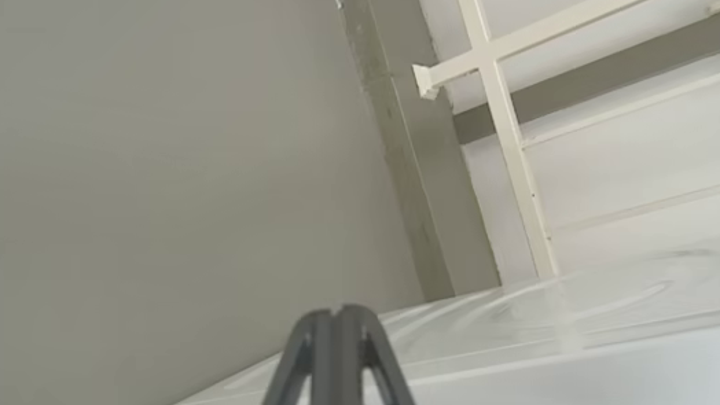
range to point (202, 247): 33.2 in
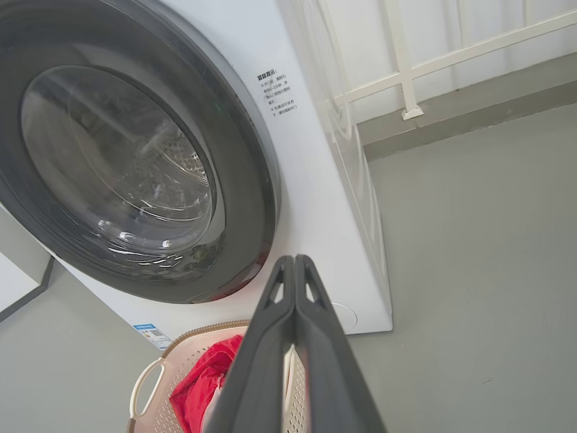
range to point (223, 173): 13.0 in
